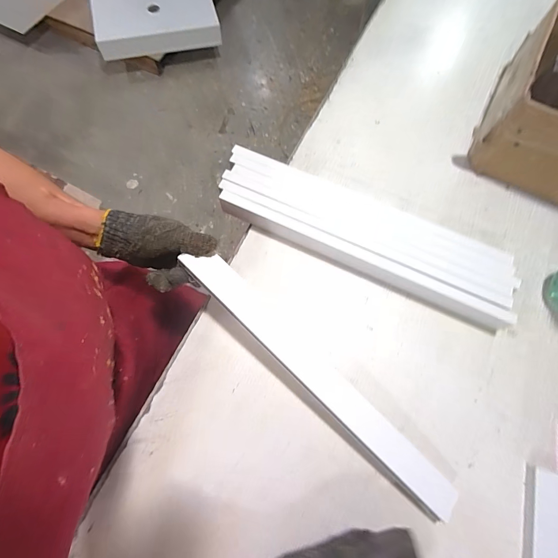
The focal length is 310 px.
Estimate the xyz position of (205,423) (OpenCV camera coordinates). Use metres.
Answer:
(-0.093, 0.181, 0.396)

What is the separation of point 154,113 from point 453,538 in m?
1.938

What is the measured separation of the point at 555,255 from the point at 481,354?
212 mm

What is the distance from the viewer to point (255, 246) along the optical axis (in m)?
0.477

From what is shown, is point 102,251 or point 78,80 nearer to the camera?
point 102,251

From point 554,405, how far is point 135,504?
539 mm

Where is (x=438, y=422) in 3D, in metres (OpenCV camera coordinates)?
(0.205, 0.185, 0.405)

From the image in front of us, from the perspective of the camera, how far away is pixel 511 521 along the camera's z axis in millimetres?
370

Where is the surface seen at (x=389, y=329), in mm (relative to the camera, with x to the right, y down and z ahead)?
(155, 70, 441)

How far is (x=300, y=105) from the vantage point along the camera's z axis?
1.671m

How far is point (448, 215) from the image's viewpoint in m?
0.514

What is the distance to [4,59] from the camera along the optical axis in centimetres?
176.9

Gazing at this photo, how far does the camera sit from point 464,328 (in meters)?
0.442

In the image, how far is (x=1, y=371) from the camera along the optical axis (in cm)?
18.3

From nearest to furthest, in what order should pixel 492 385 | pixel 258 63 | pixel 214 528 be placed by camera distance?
pixel 214 528 < pixel 492 385 < pixel 258 63

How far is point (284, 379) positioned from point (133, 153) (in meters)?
1.568

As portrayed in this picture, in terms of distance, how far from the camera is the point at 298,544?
0.353m

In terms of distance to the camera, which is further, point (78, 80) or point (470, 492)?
point (78, 80)

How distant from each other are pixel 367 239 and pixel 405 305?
4.36 inches

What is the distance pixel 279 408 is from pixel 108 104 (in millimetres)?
1928

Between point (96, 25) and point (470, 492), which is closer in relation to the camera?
point (470, 492)

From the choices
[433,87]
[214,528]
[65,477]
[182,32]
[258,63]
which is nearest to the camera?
[65,477]

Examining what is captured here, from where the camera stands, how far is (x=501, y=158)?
49.3cm
